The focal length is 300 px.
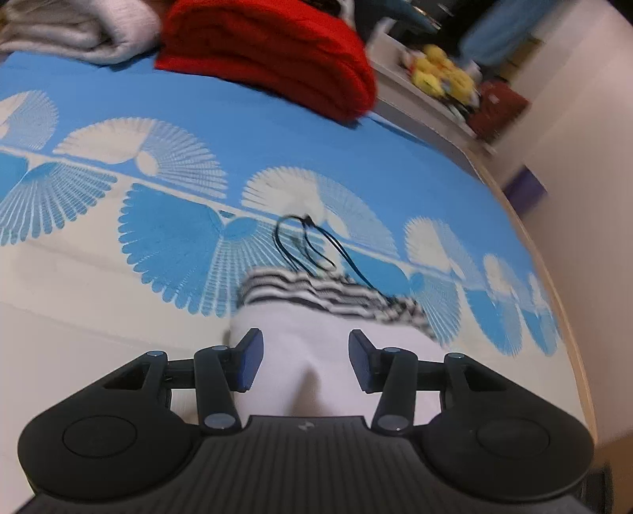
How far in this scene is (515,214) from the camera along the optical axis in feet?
3.50

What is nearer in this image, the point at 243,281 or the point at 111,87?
the point at 243,281

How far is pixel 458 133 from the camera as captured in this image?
49.80 inches

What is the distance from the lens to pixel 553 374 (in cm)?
59.8

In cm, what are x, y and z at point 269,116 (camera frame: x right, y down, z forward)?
(-8.5, -32.2, 58.1)

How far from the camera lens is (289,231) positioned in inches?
16.42

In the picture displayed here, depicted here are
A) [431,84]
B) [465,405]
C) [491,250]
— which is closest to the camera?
[465,405]

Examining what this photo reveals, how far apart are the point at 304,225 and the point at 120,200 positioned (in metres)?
0.26

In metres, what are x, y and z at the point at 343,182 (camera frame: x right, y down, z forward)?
(0.068, -0.162, 0.562)

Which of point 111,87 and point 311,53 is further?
point 311,53

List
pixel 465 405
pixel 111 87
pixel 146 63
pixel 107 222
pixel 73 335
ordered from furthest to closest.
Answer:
pixel 146 63, pixel 111 87, pixel 107 222, pixel 73 335, pixel 465 405

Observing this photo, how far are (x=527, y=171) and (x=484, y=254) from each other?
2.917 ft

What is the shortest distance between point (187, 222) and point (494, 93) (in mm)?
1679

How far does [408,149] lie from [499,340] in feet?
2.12

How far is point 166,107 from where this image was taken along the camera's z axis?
1.461 feet

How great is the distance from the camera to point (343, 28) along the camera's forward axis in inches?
22.21

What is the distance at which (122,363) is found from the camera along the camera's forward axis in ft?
0.73

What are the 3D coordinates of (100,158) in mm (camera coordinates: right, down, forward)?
(-293, -150, 321)

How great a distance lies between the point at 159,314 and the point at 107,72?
569 millimetres

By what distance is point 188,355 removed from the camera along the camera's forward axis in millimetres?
260

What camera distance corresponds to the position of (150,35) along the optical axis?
0.45m

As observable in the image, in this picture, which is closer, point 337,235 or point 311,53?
point 337,235

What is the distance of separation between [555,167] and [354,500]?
1.76 m
